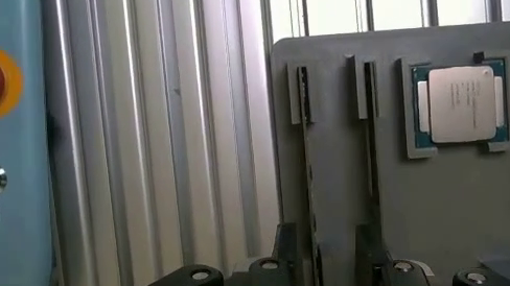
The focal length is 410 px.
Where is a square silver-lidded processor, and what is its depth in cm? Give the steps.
Position in the image: (463, 109)
Endpoints: (460, 67), (464, 141)
Size in pixels = sqrt((464 - 460)^2 + (141 - 67)^2) = 74 px
Physical size ≈ 4.2 cm
Depth = focal length * physical size / size in pixels = 410 * 4.2 / 74 = 23.3 cm
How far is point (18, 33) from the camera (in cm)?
20.5
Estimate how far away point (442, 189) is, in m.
0.247
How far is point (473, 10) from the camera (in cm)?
24.9
